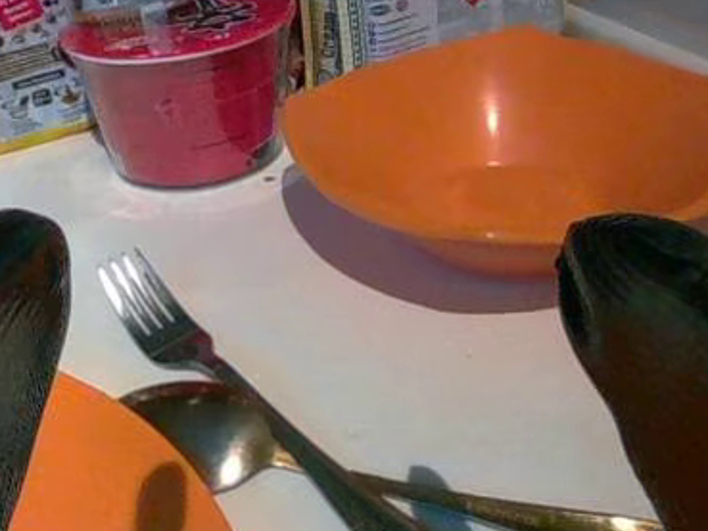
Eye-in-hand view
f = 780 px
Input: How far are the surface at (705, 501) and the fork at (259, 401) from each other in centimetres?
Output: 21 cm.
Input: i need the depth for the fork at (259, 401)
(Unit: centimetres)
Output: 28 cm.
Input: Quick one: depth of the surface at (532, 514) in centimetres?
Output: 25 cm.
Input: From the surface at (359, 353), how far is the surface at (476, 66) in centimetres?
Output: 19 cm.
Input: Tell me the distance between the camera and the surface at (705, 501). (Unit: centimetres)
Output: 8 cm.
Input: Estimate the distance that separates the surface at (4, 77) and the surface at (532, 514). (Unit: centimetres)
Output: 38 cm.
